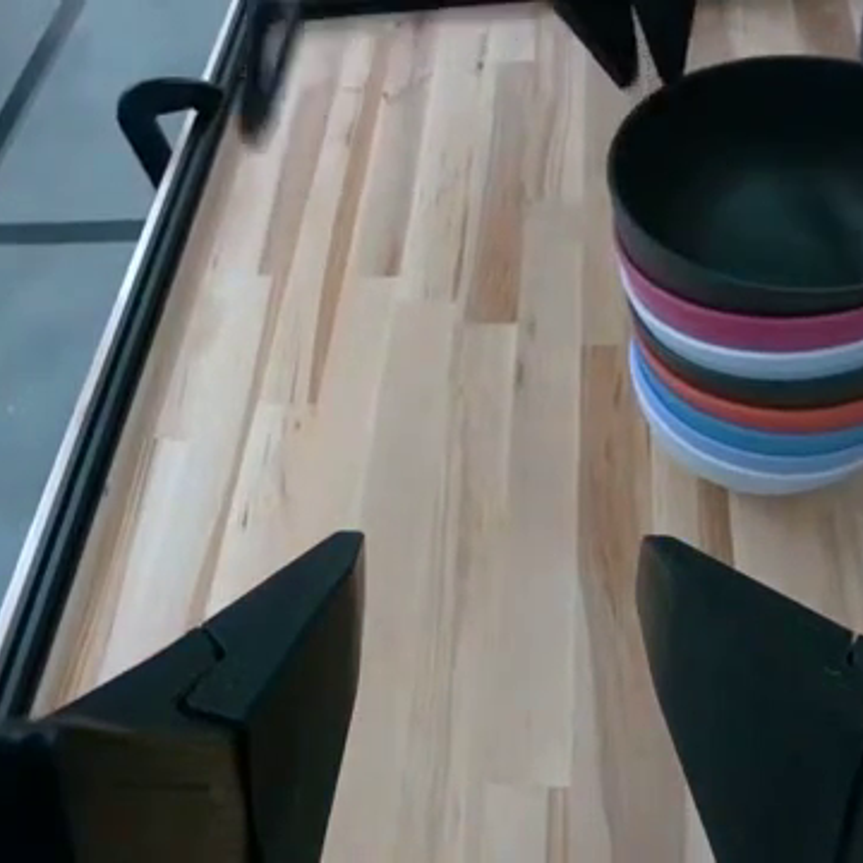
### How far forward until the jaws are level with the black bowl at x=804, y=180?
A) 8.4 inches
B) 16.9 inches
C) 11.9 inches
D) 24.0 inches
C

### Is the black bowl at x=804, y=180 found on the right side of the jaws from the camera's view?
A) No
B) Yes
B

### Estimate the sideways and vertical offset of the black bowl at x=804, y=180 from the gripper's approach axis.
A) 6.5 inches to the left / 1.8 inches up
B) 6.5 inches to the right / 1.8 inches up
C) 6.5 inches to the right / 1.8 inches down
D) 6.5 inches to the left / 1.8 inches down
B

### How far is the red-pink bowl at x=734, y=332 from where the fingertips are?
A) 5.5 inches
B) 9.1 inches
B

